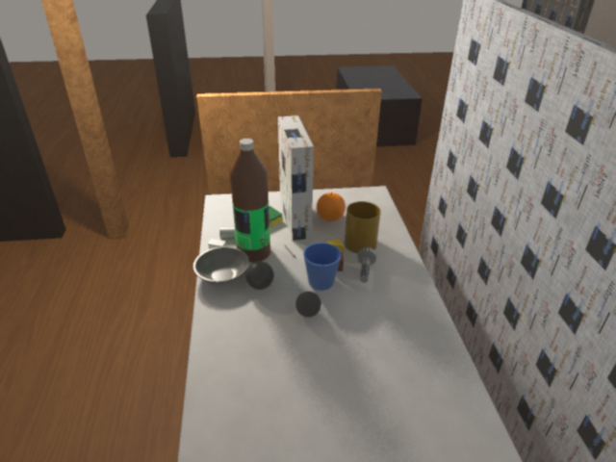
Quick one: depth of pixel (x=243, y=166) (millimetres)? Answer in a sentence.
The estimated depth of pixel (x=243, y=166) from the camera is 1078 millimetres.
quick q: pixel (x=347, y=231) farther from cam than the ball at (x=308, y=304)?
yes
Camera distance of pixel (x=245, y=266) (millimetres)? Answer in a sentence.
The camera sees pixel (x=245, y=266) at a depth of 1165 millimetres.
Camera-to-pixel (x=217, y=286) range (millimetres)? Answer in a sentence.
Measured from the camera, pixel (x=217, y=286) is 1143 millimetres away.
